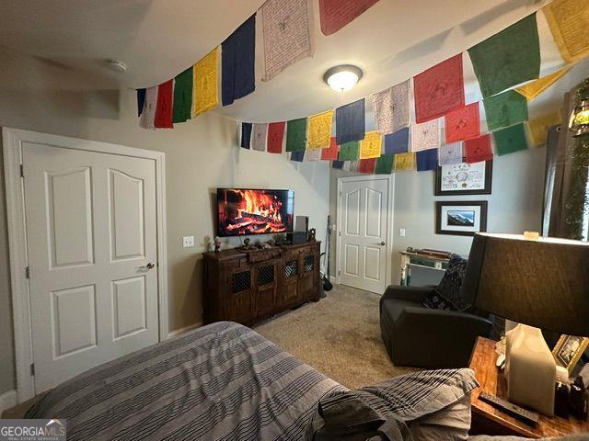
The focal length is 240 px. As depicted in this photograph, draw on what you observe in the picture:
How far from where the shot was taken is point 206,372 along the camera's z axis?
127 centimetres

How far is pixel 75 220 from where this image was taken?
1976 mm

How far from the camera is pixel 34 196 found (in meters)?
1.79

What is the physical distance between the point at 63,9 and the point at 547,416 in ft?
9.47

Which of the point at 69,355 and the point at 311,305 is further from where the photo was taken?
the point at 311,305

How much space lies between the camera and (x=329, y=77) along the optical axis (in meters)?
1.95

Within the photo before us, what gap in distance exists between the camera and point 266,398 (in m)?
1.12

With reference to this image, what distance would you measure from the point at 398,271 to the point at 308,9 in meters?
3.68

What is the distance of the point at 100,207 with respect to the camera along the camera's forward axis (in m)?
2.10

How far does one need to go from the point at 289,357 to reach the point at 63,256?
195 cm

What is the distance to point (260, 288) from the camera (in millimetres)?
2926

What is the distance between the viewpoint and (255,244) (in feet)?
10.2

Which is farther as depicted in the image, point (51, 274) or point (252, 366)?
point (51, 274)

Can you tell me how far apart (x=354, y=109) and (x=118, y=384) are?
2.41 meters

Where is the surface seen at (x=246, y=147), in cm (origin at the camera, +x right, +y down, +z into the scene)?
(-58, -88, 294)

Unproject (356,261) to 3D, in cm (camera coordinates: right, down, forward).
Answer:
(110, 73, 431)

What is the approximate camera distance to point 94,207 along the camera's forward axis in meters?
2.06

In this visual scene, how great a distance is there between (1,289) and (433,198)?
4508mm

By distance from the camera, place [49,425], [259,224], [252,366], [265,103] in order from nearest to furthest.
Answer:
1. [49,425]
2. [252,366]
3. [265,103]
4. [259,224]

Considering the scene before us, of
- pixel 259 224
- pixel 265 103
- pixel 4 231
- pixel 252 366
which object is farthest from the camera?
pixel 259 224

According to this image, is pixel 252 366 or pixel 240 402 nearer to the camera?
pixel 240 402

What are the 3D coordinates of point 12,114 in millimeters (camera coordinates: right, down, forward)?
(-1964, -740, 1694)

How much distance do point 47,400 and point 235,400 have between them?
2.81ft
